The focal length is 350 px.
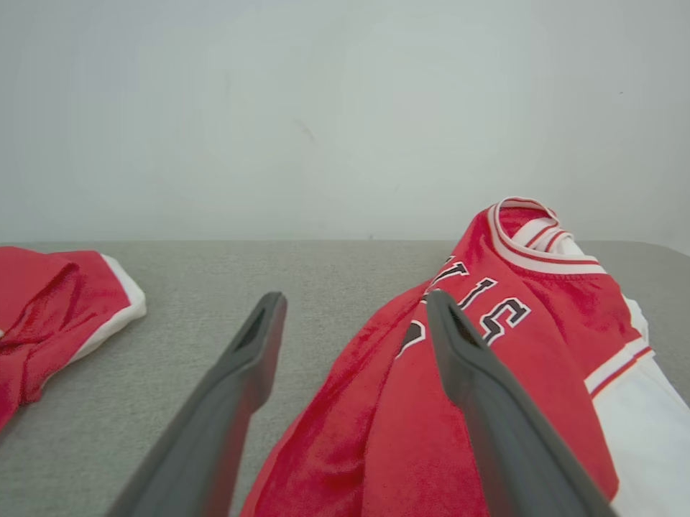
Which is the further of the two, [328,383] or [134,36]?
[134,36]

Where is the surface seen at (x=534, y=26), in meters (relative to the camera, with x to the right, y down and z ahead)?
(0.273, -0.335, 0.488)

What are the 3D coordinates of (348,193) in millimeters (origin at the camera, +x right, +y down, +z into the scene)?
(5, -104, 565)

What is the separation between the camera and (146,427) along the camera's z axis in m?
0.17

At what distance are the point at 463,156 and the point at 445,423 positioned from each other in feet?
1.66

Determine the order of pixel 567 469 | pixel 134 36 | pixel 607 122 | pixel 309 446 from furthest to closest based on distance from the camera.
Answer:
pixel 607 122
pixel 134 36
pixel 309 446
pixel 567 469

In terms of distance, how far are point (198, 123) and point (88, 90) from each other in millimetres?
129

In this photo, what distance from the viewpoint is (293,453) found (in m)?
0.16

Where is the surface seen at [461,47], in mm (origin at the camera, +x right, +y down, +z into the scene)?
(163, -297, 481)

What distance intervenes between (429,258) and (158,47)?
397 millimetres

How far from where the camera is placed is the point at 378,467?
0.15 metres

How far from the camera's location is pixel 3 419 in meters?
0.16

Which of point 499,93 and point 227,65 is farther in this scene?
point 499,93

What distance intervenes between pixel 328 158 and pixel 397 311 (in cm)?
33.5

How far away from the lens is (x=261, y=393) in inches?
3.15

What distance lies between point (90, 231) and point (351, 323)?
0.45 metres

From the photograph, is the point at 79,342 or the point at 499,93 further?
the point at 499,93

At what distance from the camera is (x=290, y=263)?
0.32 meters

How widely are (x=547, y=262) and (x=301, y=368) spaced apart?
196 millimetres

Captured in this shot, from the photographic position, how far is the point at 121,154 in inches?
17.87

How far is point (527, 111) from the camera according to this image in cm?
55.9

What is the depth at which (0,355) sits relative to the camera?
168 mm

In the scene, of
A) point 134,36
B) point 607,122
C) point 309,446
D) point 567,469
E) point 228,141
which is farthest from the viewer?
point 607,122
